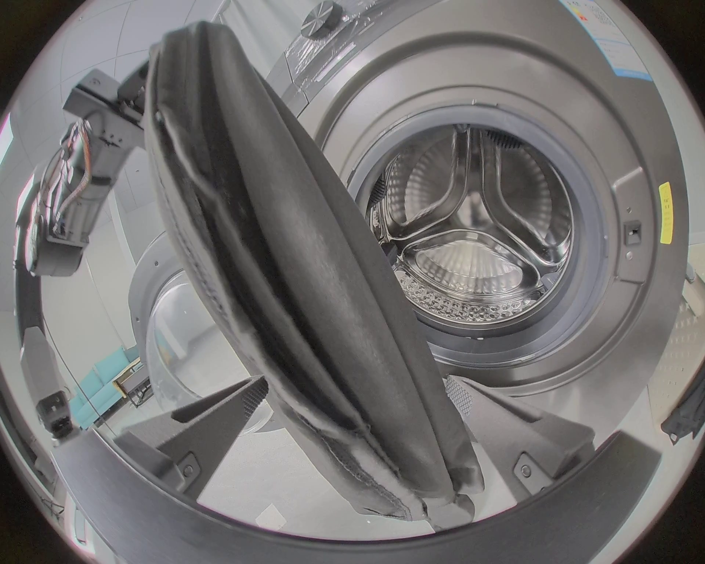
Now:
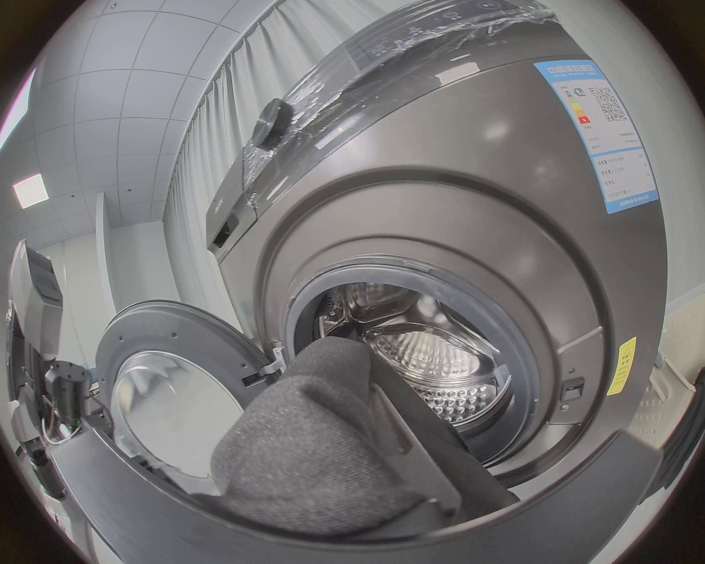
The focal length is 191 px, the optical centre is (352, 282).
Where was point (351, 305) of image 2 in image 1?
[389, 222]
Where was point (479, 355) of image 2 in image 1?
[523, 265]
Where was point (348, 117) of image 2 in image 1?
[402, 4]
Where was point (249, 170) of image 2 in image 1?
[299, 61]
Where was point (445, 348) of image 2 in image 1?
[489, 259]
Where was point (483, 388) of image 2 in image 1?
[527, 301]
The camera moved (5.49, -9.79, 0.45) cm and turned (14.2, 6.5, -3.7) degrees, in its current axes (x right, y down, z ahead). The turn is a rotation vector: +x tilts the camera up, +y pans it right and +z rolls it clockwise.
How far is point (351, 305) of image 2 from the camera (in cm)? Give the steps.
In image 1: (389, 222)
Lens distortion: small
Corrected for the turn = (389, 222) rotated by (-14.2, -6.5, 3.7) degrees = (368, 273)
Disparity in y = 273 - 305 = -32 px
Pixels from centre = 273 - 282 = -9 px
Depth = (focal length · move down - pixels from centre · move ahead) / disparity = (191 · (-9.79) - (-9) · 0.45) / (-32) = (-1869.89 - (-4.05)) / (-32) = -1865.84 / (-32) = 58.3 cm
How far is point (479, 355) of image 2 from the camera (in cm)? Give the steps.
In image 1: (523, 265)
Lens distortion: too large to triangulate
Depth by eye ≈ 40.0 cm
